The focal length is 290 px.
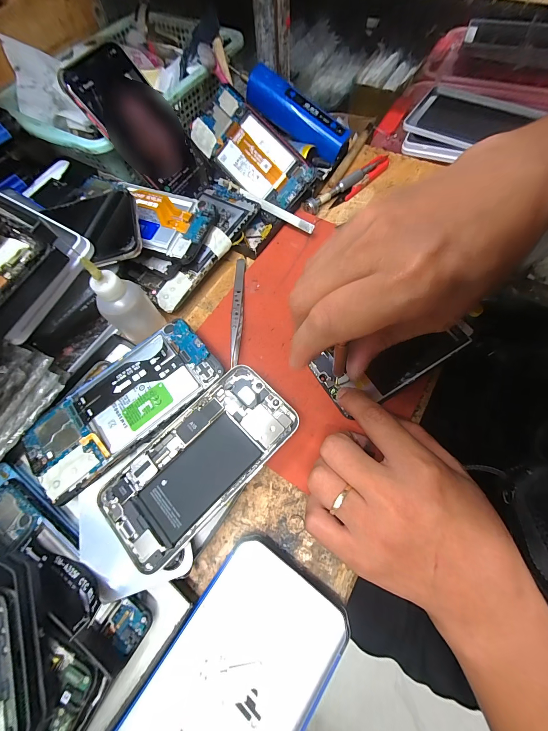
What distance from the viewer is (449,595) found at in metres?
0.158

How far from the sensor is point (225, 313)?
279 millimetres

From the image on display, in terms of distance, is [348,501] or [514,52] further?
[514,52]

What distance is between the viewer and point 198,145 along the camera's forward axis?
330mm

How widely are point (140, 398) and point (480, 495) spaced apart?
0.240 meters

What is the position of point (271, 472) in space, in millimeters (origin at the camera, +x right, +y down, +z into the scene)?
(-2, 85, 226)

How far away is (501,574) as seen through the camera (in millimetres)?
154

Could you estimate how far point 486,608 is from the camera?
0.502ft

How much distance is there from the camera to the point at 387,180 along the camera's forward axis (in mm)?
345

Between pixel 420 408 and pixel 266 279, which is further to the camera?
pixel 266 279

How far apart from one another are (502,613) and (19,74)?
631 millimetres

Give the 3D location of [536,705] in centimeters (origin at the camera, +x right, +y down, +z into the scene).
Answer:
(13.4, 17.4, 14.7)

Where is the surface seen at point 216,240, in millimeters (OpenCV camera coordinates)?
(-57, -125, 286)

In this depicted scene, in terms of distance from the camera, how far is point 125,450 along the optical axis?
0.214m

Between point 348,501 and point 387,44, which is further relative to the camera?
point 387,44

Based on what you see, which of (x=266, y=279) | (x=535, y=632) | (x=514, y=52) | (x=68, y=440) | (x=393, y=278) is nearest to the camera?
(x=393, y=278)

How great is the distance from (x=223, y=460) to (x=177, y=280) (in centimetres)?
17.4

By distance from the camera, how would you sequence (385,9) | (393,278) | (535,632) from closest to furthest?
(393,278), (535,632), (385,9)

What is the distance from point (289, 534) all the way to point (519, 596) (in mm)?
133

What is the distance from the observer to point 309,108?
0.326m

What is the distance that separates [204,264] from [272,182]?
0.404 ft

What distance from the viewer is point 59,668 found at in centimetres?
15.8

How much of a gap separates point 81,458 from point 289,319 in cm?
20.3
